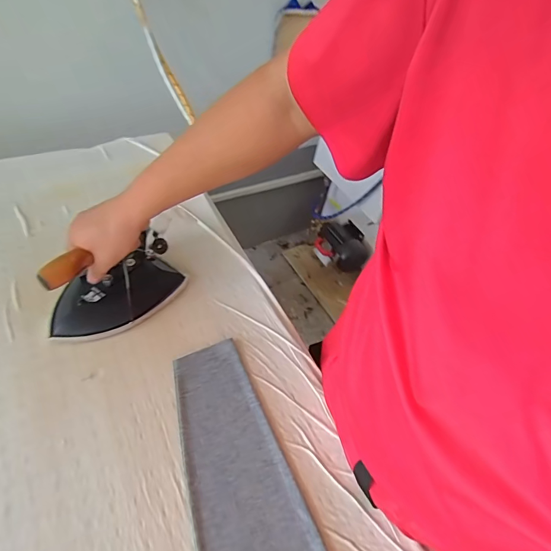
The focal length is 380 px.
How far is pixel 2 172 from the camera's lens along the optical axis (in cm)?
69.2

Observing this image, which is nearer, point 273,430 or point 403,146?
point 403,146

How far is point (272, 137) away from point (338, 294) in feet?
4.27

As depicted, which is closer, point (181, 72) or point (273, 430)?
point (273, 430)

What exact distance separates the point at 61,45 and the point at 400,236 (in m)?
1.12

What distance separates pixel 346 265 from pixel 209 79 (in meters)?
0.82

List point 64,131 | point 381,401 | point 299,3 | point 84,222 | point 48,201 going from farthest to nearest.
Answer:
point 64,131
point 299,3
point 48,201
point 84,222
point 381,401

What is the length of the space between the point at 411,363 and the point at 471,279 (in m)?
0.08

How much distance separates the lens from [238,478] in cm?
41.9

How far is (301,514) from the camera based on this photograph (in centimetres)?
40.6

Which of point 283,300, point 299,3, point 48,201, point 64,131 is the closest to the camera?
point 48,201

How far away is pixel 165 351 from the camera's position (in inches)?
20.10

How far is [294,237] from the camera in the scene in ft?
6.12

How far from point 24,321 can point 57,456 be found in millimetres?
206

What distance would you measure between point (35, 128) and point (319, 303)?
1245 mm

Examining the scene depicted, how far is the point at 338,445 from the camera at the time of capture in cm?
46.8

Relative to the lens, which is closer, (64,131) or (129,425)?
(129,425)

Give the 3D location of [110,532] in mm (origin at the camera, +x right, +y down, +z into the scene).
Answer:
(-173, 269, 366)

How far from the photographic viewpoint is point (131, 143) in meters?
0.82

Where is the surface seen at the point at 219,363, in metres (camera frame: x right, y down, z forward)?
(-0.078, 0.121, 0.512)

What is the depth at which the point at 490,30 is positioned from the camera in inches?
8.20

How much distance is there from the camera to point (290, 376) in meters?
0.52

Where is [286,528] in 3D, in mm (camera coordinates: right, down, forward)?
(11, 270, 396)
